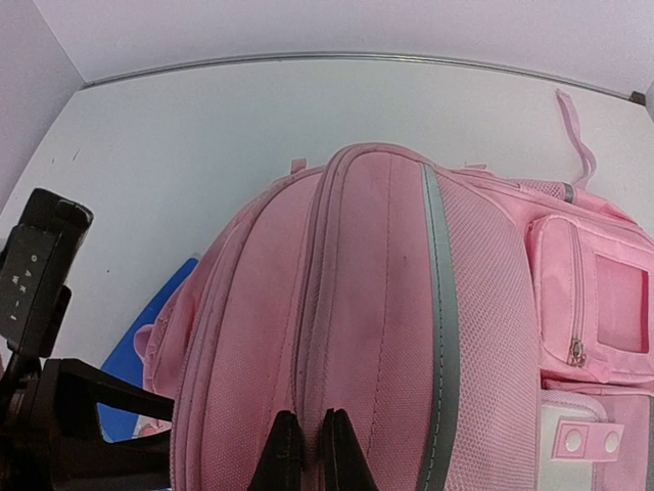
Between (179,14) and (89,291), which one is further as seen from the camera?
(179,14)

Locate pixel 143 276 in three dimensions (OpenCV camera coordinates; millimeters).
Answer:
(-193, 33, 354)

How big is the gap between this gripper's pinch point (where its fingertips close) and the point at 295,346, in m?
0.027

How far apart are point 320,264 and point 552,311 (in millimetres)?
197

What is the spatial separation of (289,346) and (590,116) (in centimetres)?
54.4

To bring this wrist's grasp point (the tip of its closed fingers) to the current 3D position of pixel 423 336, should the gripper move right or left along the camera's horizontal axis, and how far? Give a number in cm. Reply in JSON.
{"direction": "right", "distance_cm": 3.5}

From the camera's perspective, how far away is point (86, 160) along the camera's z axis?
1.532 ft

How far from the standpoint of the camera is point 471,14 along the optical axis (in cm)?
41.0

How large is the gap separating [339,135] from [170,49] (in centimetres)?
40.6

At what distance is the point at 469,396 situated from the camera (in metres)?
0.117

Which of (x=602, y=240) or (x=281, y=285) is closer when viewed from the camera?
(x=281, y=285)

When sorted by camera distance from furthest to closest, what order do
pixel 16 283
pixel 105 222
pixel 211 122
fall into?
1. pixel 211 122
2. pixel 105 222
3. pixel 16 283

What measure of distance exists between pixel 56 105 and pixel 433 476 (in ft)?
2.793

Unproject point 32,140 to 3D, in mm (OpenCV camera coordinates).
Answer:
(-576, -212, 522)

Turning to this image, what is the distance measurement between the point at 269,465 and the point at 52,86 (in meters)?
0.824

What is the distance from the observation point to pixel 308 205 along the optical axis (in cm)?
15.4

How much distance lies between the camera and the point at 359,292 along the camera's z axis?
0.412ft

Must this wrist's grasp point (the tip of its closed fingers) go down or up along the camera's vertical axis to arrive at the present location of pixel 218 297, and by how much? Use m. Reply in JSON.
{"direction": "up", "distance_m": 0.033}

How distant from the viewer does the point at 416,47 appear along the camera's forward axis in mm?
486

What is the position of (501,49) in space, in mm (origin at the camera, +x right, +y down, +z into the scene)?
(288, -312, 449)

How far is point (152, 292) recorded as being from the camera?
344 mm

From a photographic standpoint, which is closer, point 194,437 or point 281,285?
point 194,437

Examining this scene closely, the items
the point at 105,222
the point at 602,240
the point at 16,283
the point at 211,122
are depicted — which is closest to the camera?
the point at 16,283

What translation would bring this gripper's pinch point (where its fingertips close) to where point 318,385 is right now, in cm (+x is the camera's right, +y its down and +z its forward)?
(-0.3, -1.1, 0.4)

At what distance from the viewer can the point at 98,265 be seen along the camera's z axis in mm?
370

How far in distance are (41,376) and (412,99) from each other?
472mm

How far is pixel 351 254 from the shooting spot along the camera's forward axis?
0.133m
